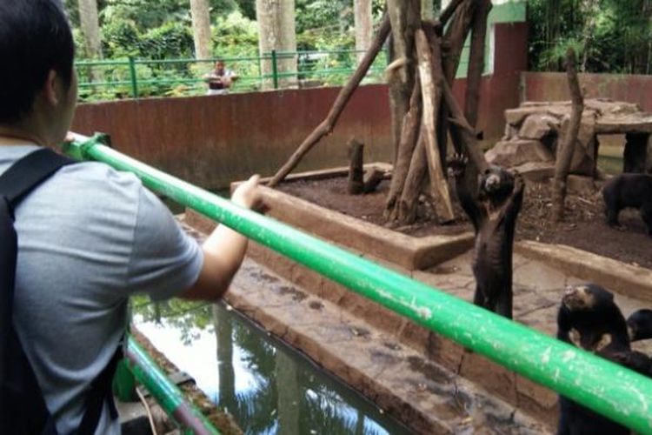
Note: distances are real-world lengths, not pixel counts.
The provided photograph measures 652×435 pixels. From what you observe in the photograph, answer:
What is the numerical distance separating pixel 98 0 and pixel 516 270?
784 inches

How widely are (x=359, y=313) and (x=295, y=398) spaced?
0.84 meters

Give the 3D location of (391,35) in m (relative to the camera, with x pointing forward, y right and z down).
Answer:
(6.63, 0.65, -1.80)

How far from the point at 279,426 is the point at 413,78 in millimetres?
3536

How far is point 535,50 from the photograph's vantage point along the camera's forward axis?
1375cm

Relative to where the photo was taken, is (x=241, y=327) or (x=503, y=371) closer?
(x=503, y=371)

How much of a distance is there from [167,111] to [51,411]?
8981 mm

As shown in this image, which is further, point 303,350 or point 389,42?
point 389,42

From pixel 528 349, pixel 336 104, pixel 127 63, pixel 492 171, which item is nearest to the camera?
pixel 528 349

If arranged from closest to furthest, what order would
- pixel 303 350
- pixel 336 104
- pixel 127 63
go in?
pixel 303 350 < pixel 336 104 < pixel 127 63

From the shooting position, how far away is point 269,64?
41.3 feet

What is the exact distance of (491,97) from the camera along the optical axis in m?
13.1

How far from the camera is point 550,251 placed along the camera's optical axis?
4957 millimetres

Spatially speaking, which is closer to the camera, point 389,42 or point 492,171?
point 492,171

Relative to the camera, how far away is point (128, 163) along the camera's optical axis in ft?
5.90

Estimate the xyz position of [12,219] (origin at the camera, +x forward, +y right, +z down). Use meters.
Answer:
(0.90, -0.42, 0.00)

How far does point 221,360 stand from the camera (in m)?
4.87

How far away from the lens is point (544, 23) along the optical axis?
13562mm

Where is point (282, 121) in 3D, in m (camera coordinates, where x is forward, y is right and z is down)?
(10.52, -0.67, -1.51)

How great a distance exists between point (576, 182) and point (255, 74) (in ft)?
30.6

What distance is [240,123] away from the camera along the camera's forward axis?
10.2m

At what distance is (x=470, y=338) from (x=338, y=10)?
944 inches

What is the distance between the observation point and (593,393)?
0.73 metres
